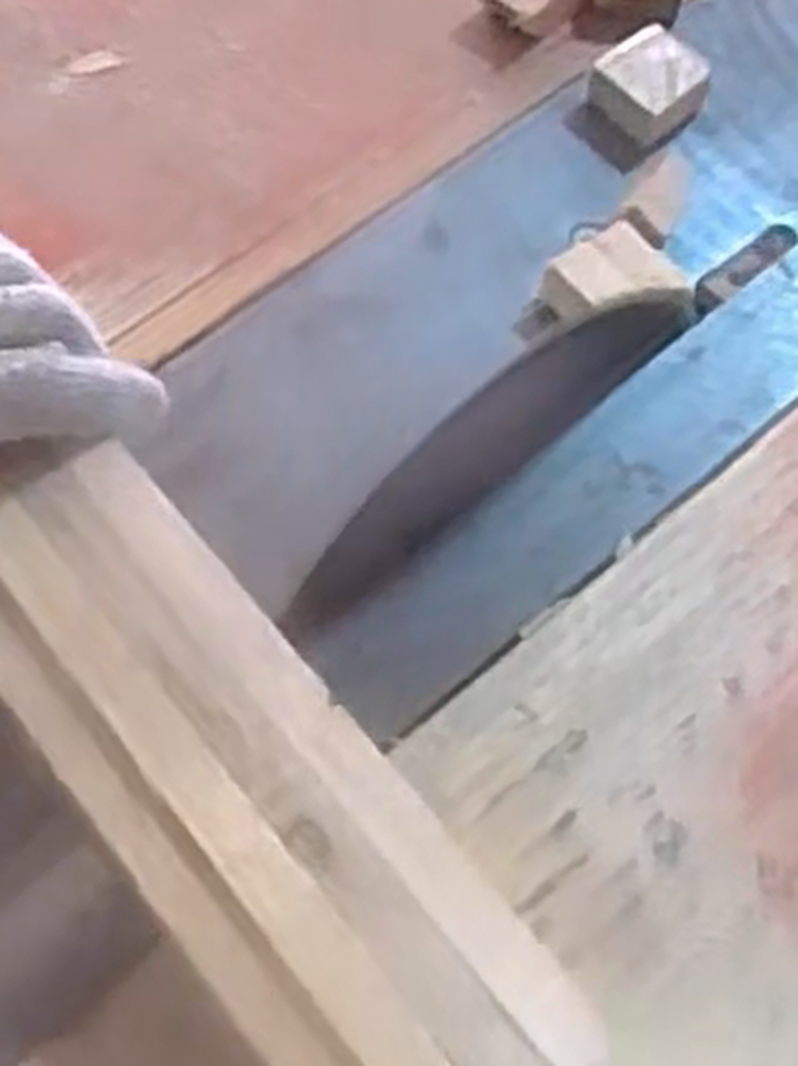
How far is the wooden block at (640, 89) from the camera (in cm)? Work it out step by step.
Endpoints: (689, 43), (606, 126)
Physical size ≈ 4.4 cm
Apparent size = sqrt((689 - 606)^2 + (126 - 43)^2) = 117 px
Focal length ≈ 1490 px
Depth = focal length * physical size / apparent size = 1490 * 4.4 / 117 = 56.0 cm
